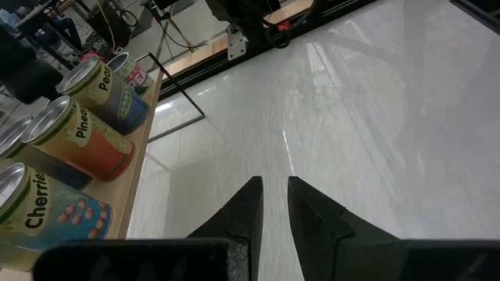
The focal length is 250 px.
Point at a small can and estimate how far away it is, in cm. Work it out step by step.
Position in the image: (65, 132)
Edge pixels: (66, 161), (98, 118)
Size in the image = √((98 - 66)² + (161 - 118)²) = 54 px
Actual size ≈ 6.0 cm
Depth = focal length × actual size / size in the image = 250 × 6.0 / 54 = 27.8 cm
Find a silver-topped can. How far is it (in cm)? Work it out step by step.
Position in the image: (122, 65)
Edge pixels: (114, 56), (147, 89)
Size in the image = √((147 - 114)² + (89 - 56)²) = 47 px
Actual size ≈ 7.2 cm
Depth = focal length × actual size / size in the image = 250 × 7.2 / 47 = 38.3 cm
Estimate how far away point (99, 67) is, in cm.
32.6
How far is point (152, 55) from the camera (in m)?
0.450
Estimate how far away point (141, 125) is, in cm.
37.7
